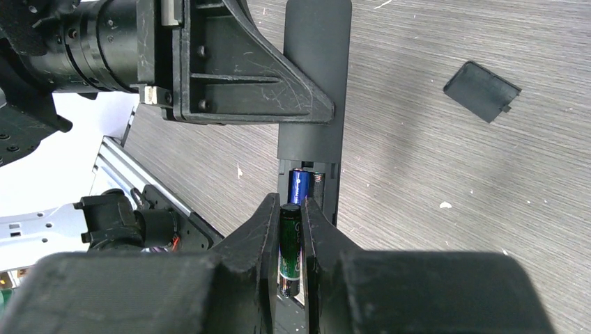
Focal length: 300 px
Given the fingertips' 4 cm straight-line range, does the small dark green cylindrical battery @ (290, 218) lie out of range? Answer yes or no. no
Judging by the camera view, is the purple-blue battery @ (300, 177) within 5 cm of the gripper's fingertips, straight-line? Answer yes or no. yes
